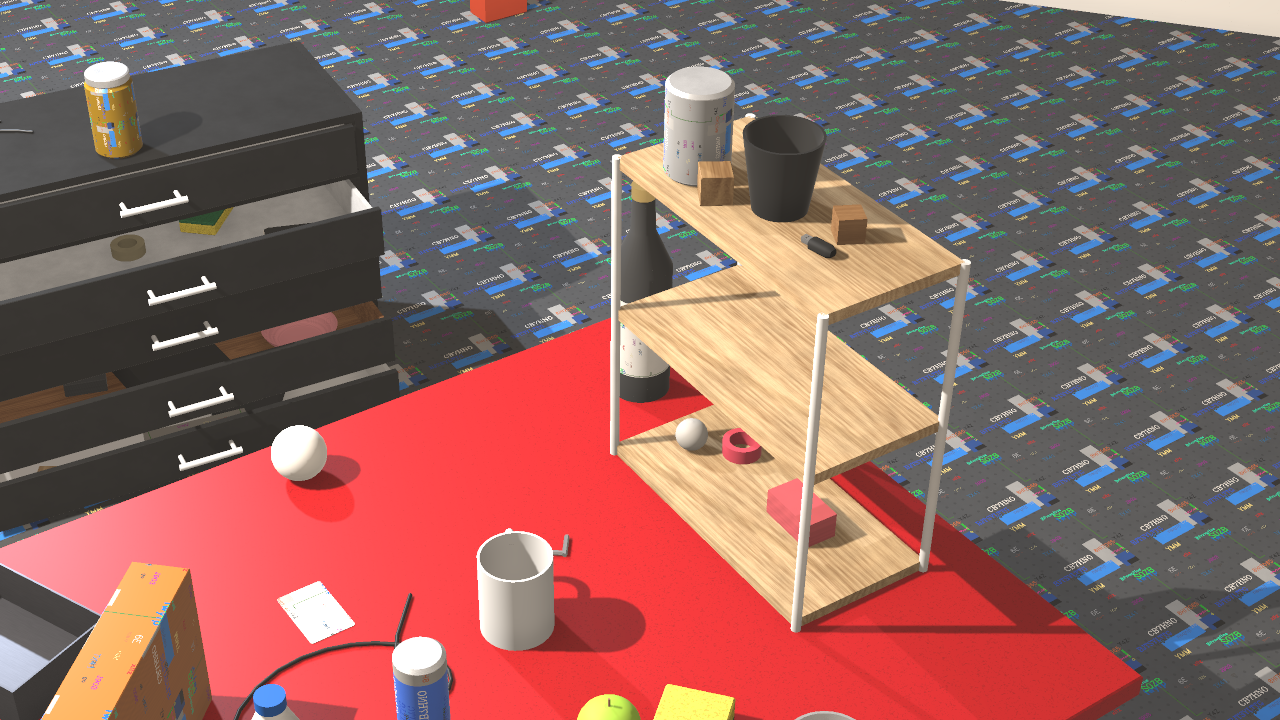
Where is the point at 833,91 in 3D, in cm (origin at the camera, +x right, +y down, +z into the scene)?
(46.3, -64.2, 438.0)

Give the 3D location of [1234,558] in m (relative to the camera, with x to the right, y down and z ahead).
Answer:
(0.985, 0.329, 3.034)

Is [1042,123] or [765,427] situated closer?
[765,427]

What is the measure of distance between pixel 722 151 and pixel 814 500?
0.436 m

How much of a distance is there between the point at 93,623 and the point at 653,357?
0.755 metres

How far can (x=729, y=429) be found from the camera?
2285 mm

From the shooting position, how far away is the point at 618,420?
2233mm

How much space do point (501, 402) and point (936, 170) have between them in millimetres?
1980

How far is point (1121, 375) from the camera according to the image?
3.452 m

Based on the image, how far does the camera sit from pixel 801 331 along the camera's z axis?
2.107 metres

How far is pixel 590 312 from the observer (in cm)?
359.8

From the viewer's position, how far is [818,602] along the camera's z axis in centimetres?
203.2

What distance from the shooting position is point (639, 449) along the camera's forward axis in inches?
88.56

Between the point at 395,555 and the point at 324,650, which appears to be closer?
the point at 324,650

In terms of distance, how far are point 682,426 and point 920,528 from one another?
1.021 ft

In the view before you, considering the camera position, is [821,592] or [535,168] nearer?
[821,592]

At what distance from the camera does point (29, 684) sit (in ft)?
6.109
